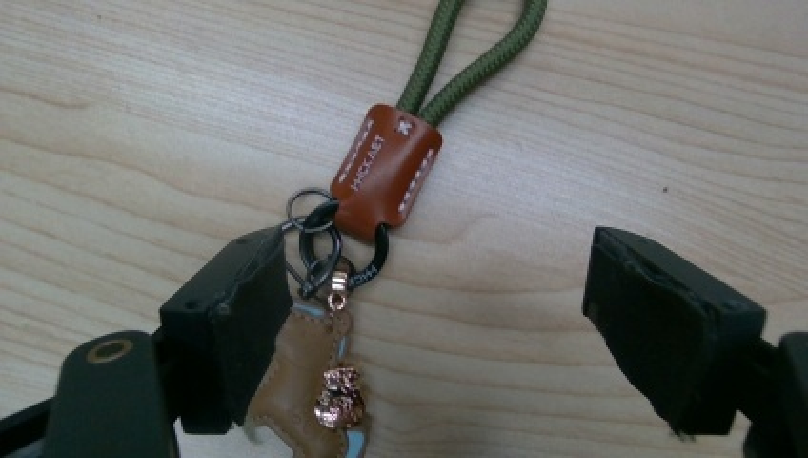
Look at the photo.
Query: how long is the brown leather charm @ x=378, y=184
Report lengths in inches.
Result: around 1.5in
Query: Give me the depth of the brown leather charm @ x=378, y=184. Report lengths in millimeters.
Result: around 122mm
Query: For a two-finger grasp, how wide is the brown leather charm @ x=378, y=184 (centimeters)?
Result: around 2.4cm
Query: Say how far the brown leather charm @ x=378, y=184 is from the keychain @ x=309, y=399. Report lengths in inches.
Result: around 2.7in
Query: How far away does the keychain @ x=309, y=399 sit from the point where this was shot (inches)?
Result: around 4.9in
